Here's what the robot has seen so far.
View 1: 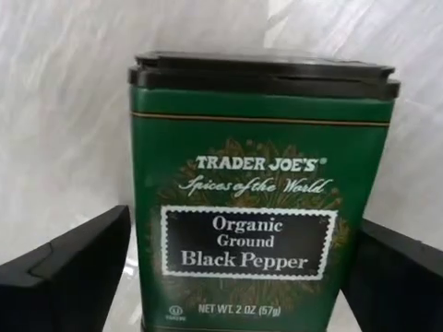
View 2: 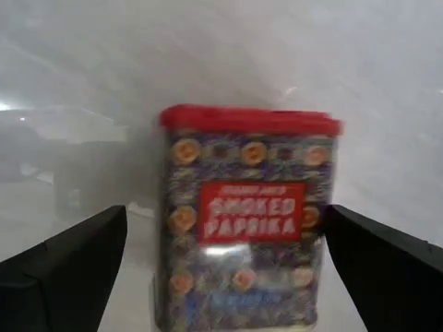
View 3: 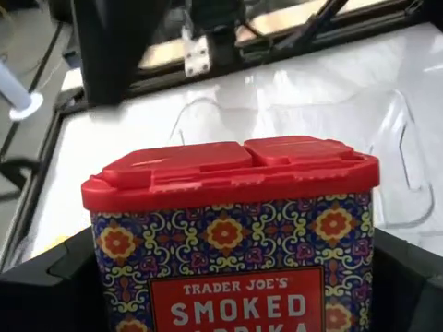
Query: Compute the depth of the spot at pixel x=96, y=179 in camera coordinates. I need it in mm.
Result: 66 mm
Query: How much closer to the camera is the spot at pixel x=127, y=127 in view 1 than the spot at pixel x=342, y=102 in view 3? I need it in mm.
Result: 384 mm
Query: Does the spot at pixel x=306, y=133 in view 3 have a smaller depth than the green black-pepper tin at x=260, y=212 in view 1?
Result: no
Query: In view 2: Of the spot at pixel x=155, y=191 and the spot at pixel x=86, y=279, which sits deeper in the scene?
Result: the spot at pixel x=155, y=191
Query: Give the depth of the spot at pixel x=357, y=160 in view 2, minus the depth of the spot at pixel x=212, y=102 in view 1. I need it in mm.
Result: 102 mm
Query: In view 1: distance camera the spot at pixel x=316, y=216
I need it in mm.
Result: 72 mm
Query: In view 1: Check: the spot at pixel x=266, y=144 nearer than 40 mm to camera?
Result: no
